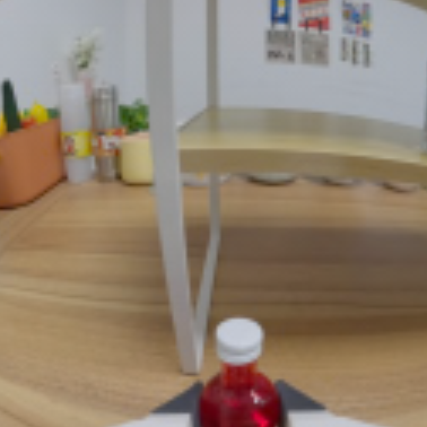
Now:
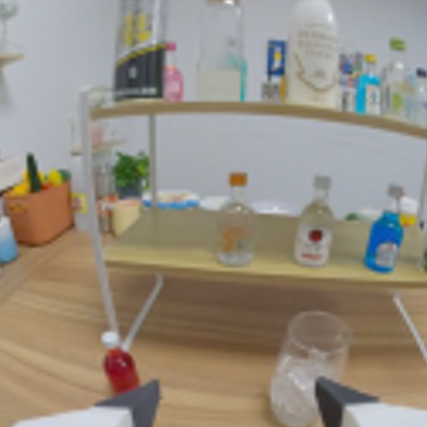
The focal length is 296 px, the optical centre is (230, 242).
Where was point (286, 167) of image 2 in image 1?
hidden
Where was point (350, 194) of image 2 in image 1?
hidden
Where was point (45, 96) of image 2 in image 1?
[27, 44]
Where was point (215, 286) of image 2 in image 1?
[296, 236]
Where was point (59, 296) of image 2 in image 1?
[50, 273]
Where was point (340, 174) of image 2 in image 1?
hidden
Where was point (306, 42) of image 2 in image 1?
out of view
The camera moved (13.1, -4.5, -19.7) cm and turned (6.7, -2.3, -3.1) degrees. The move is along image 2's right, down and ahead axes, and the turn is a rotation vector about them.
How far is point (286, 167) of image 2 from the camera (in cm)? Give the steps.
In image 1: hidden, so can't triangulate
Depth by eye ≈ 202.2 cm
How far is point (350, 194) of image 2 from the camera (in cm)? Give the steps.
In image 1: hidden, so can't triangulate
Depth by eye ≈ 204.8 cm
